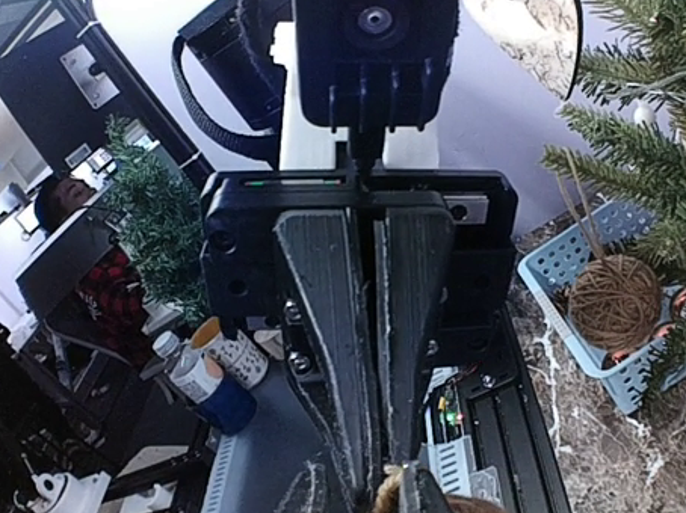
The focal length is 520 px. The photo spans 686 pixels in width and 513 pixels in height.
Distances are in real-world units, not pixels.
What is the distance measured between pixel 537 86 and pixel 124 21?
1.957 ft

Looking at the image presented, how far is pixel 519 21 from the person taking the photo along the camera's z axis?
8.72 inches

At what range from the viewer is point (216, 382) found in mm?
760

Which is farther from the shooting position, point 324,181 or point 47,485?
point 47,485

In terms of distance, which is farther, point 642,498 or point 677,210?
point 642,498

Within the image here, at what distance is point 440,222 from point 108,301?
1524 mm

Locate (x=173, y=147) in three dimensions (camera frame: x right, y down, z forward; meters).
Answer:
(-0.252, -0.159, 0.725)

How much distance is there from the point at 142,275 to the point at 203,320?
0.530 feet

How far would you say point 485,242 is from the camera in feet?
0.553

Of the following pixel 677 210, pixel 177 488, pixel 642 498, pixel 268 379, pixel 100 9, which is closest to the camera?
pixel 677 210

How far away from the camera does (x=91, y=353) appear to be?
11.516 ft

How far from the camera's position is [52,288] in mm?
809

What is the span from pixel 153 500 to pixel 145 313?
2.592ft

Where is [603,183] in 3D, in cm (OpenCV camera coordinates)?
(13.9, -3.8, 25.0)

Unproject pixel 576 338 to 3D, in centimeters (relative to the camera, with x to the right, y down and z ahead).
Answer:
(20.7, 7.5, 42.5)

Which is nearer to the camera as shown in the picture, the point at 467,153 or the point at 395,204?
the point at 395,204

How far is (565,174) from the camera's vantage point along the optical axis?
25.1 centimetres

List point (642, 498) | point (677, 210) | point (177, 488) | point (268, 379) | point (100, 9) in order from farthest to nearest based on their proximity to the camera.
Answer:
point (268, 379), point (177, 488), point (100, 9), point (642, 498), point (677, 210)

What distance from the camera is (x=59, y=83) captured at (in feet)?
2.394

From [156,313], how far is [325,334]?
130.7cm

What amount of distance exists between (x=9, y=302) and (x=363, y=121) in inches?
153.86

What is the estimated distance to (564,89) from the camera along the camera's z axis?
0.231m

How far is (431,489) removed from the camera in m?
0.084
